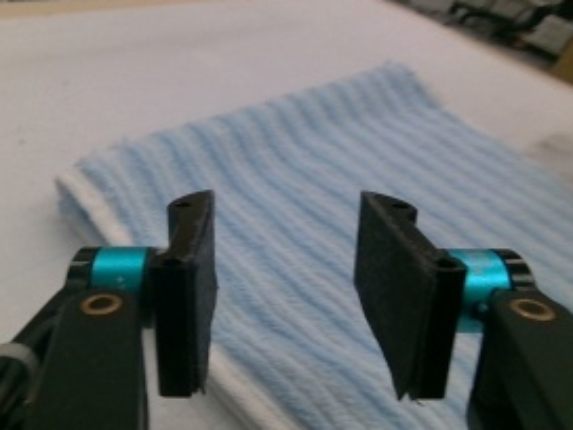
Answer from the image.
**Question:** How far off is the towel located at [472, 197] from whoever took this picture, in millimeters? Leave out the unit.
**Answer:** 265

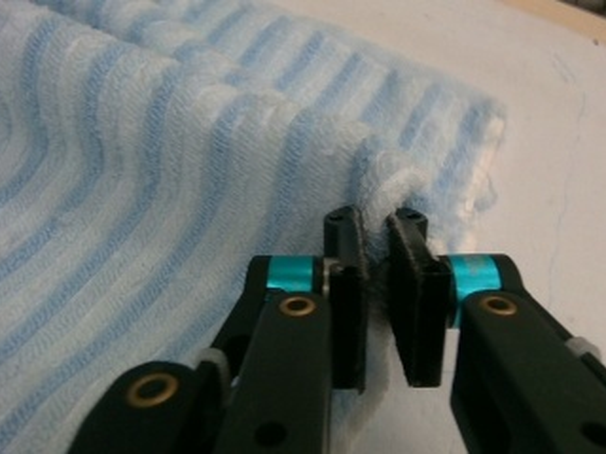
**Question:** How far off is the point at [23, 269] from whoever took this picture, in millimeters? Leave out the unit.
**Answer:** 99

